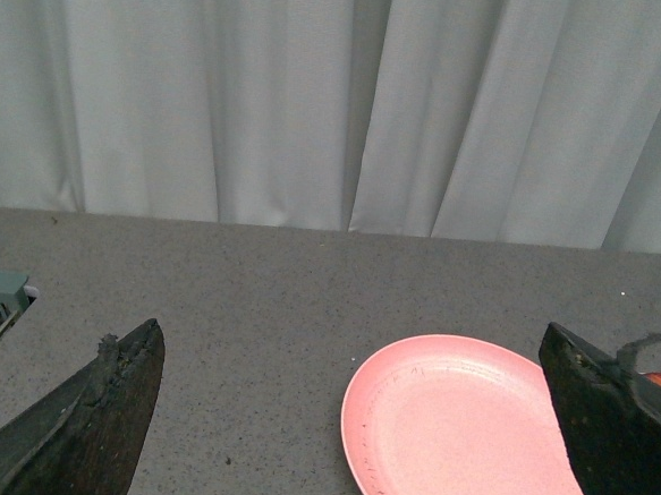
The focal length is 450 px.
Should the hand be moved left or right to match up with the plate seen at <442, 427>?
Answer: Right
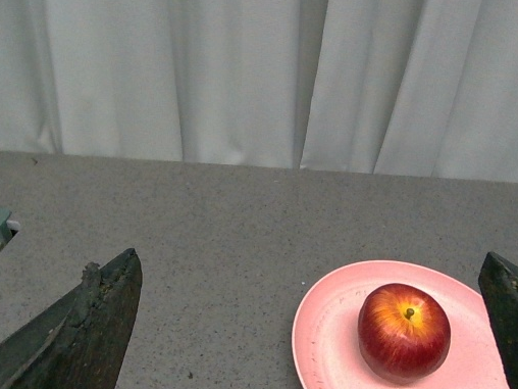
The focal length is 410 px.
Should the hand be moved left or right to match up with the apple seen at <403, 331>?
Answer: Right
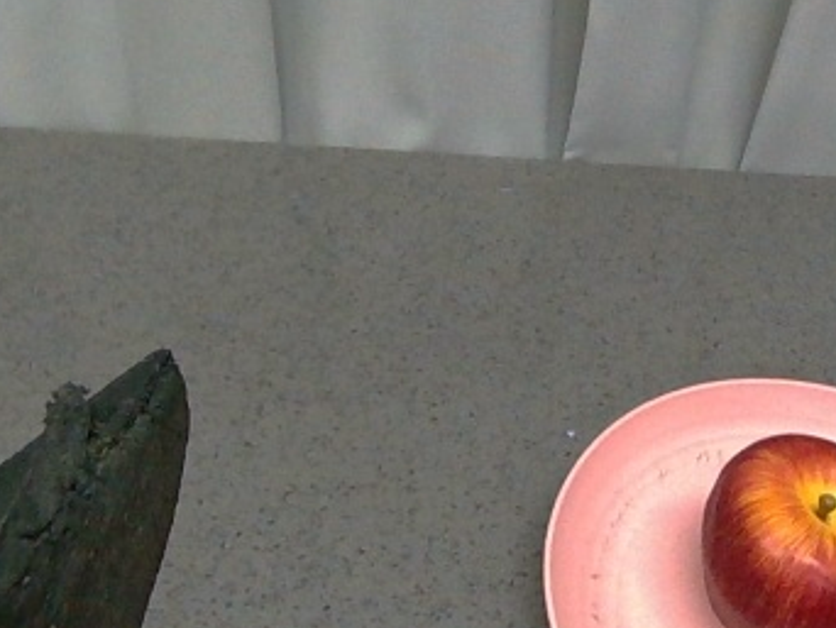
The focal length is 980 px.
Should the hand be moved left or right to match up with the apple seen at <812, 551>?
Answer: Right
